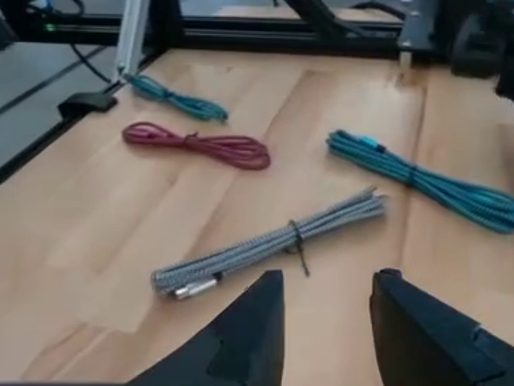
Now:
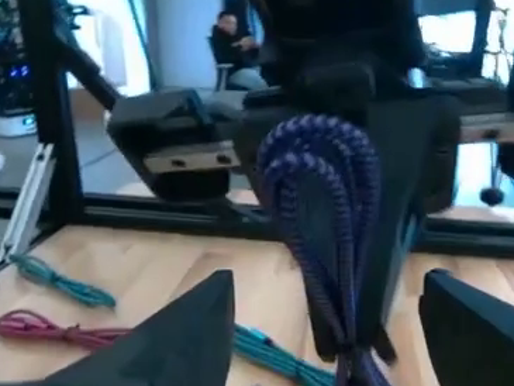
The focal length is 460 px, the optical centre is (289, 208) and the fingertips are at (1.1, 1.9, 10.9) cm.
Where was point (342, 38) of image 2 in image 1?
out of view
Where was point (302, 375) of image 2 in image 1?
[415, 180]
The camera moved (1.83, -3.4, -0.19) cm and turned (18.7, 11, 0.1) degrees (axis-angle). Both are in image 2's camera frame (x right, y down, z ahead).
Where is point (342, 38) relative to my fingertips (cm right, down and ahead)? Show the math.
Same point in image 1: out of view, so can't triangulate
Estimated depth ≈ 16.6 cm
Right of the camera = (x − centre x) × depth / focal length = (342 − 289) × 16.6 / 460 = 1.9 cm
Down from the camera = (y − centre y) × depth / focal length = (38 − 208) × 16.6 / 460 = -6.1 cm
From the fingertips = (right, down, depth) − fingertips = (1.9, -6.1, 16.6) − (1.1, 1.9, 10.9) = (0.8, -8.0, 5.7) cm
If I closed now, would that point be between the fingertips? no
